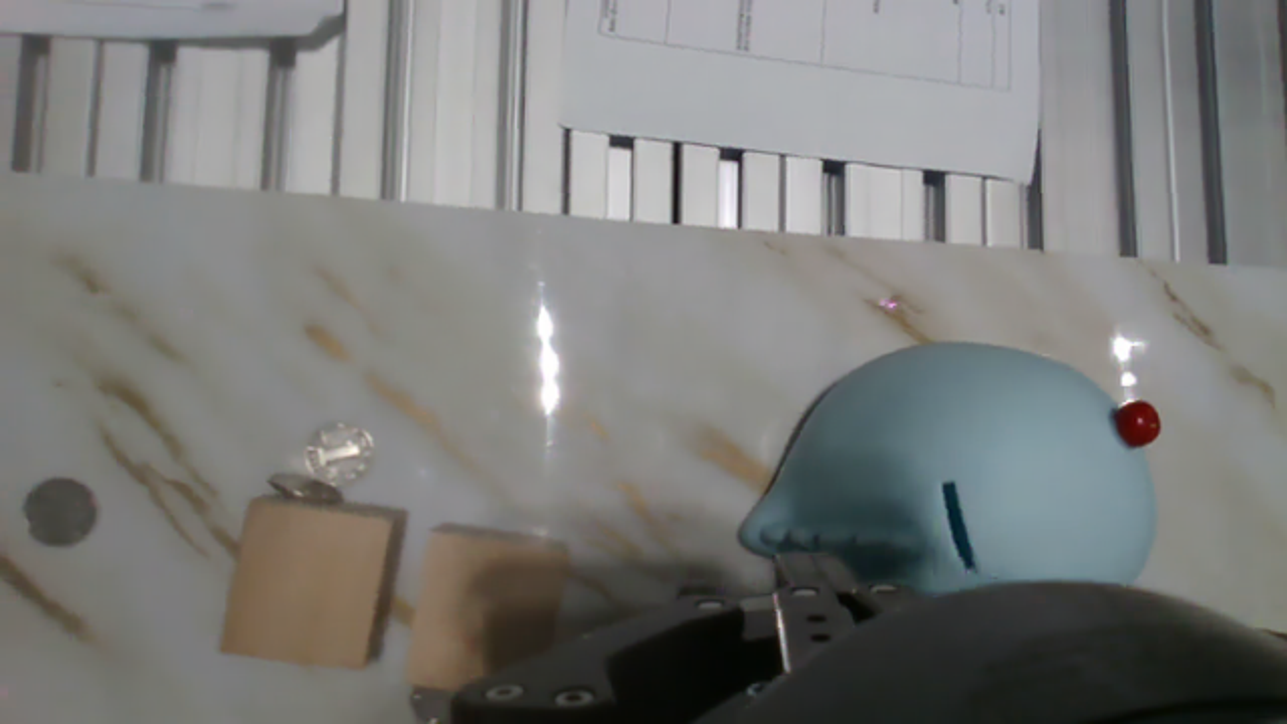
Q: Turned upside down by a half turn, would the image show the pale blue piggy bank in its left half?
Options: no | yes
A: yes
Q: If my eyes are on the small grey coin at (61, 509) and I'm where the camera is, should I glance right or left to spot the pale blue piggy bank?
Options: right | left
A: right
